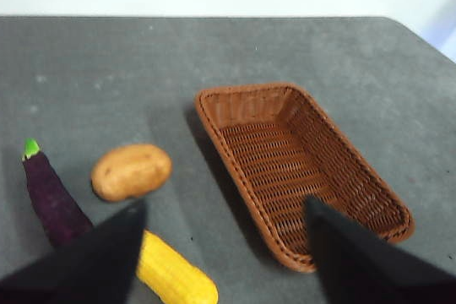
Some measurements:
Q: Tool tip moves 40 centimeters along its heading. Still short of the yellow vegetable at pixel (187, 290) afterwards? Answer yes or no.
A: no
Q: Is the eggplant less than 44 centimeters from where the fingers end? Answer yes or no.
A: yes
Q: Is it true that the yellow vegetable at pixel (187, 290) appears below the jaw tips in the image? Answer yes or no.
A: yes
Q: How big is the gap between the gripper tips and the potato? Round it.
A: about 32 centimeters
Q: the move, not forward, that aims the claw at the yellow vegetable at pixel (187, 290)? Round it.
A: left 4 centimeters, down 19 centimeters
